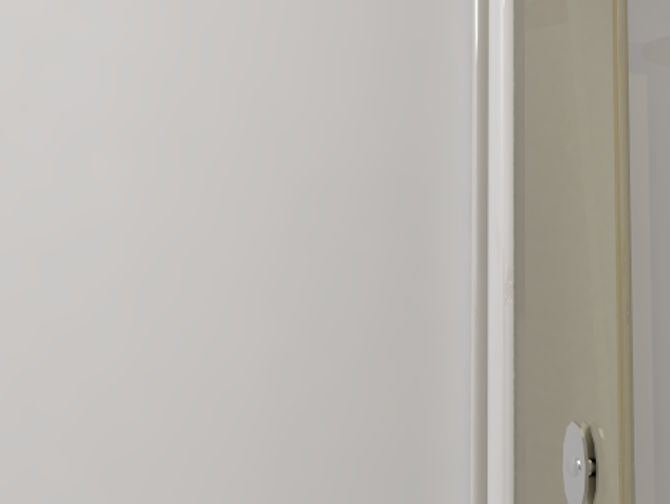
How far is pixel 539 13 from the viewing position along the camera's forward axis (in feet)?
5.49

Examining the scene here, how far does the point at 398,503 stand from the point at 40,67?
88cm

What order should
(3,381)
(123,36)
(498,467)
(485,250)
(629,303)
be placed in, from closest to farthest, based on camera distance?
(629,303) < (498,467) < (485,250) < (3,381) < (123,36)

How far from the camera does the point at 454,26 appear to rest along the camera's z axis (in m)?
2.14

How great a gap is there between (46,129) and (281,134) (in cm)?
36

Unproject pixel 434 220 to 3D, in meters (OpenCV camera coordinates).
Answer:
(0.16, -0.05, 2.07)

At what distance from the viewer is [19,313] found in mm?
1975

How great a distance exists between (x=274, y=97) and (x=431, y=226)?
0.33m

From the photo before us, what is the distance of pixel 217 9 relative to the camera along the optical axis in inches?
82.8

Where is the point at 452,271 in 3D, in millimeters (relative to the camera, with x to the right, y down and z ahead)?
(192, 32, 2052)

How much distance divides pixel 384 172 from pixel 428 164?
0.07 m

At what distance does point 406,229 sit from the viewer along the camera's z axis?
6.75ft

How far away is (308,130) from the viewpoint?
81.7 inches

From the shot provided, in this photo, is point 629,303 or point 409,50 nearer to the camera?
point 629,303

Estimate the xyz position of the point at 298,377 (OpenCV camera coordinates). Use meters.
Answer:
(-0.06, 0.20, 1.99)

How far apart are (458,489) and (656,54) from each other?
0.81 meters

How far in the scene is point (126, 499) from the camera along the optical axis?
193cm

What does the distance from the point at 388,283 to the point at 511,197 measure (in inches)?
15.5

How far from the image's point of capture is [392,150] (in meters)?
2.08

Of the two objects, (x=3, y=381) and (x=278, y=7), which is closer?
(x=3, y=381)

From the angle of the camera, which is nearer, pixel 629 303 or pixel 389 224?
pixel 629 303

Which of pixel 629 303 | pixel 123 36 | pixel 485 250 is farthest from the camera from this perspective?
pixel 123 36

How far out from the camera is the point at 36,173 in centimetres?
202
